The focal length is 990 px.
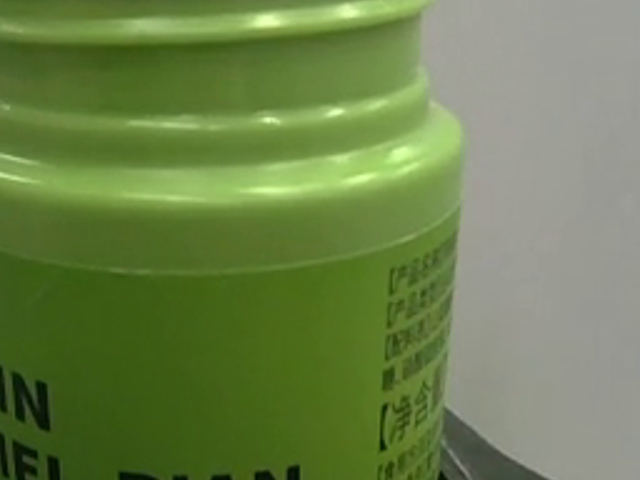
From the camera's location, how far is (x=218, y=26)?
0.068 meters

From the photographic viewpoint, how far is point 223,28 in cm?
6.8

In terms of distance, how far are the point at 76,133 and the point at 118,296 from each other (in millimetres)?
12

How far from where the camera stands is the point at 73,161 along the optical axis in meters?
0.072

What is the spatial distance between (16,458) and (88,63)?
35mm

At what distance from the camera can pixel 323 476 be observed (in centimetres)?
8.1

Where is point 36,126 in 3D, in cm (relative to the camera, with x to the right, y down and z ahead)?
(-2.1, -0.9, 7.2)

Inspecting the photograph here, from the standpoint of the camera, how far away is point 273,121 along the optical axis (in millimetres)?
72

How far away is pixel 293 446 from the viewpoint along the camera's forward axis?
79mm

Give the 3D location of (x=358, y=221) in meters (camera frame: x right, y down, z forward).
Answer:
(0.003, -0.001, 0.075)

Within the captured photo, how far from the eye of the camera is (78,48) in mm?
70

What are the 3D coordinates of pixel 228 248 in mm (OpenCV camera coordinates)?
(-7, 1, 71)

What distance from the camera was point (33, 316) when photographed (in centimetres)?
7.5

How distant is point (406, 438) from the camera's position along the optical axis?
88 millimetres
